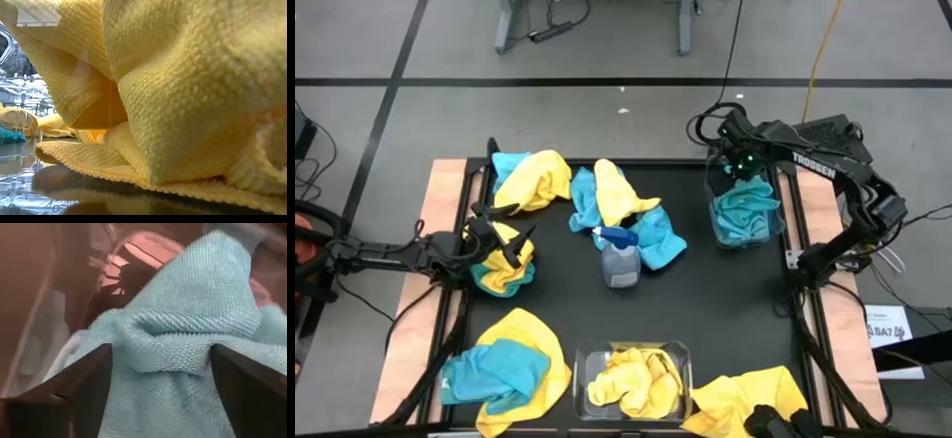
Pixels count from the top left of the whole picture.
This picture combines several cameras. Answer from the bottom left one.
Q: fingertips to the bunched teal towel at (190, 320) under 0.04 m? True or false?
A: True.
